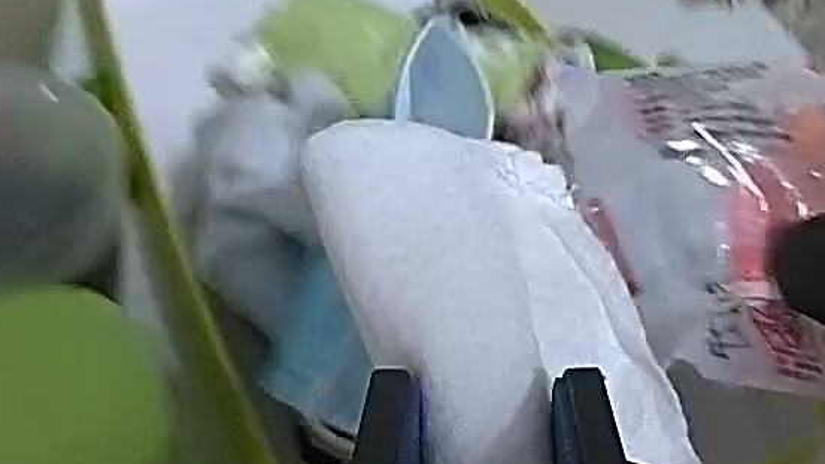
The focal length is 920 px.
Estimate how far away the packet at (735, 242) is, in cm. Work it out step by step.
Real span ~ 6.5 cm
Edges: (704, 68), (763, 391)
Apparent span = sqrt((763 - 704)**2 + (391 - 68)**2) = 328 px
Distance = focal length * real span / apparent span = 920 * 6.5 / 328 = 18.2 cm
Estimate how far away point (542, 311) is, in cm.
13.1
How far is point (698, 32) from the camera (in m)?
0.440
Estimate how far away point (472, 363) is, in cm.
12.2
